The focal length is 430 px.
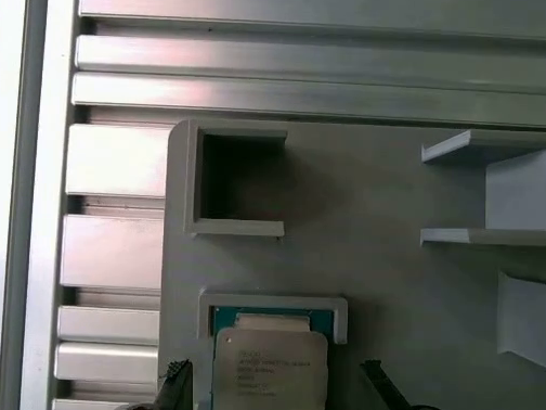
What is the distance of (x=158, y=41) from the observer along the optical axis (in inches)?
7.40

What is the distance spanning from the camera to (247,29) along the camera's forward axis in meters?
0.192

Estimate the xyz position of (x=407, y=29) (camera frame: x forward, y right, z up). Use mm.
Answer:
(193, 60, 78)

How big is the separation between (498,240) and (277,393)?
0.095m

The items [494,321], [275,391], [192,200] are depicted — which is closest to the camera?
[192,200]

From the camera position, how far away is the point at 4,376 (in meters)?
0.178

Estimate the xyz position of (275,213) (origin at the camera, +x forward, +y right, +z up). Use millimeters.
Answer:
(180, 1, -3)

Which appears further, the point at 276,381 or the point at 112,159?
the point at 112,159

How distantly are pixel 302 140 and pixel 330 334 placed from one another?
0.079 m

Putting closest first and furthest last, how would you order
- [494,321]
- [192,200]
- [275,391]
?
[192,200] → [275,391] → [494,321]

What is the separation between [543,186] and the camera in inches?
5.98

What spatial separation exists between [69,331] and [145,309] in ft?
0.110

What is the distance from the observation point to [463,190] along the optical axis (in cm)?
18.5

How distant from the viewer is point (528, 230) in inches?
5.78

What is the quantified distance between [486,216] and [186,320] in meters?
0.133

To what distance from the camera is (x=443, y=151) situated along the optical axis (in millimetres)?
166

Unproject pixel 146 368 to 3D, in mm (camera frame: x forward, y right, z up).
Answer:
(181, -54, -70)

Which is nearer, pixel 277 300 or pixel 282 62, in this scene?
pixel 277 300

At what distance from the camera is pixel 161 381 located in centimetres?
17.4

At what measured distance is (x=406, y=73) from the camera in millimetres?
193

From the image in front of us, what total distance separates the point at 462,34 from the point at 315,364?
0.510ft

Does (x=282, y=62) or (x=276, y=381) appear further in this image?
(x=282, y=62)

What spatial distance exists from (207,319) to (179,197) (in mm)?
51
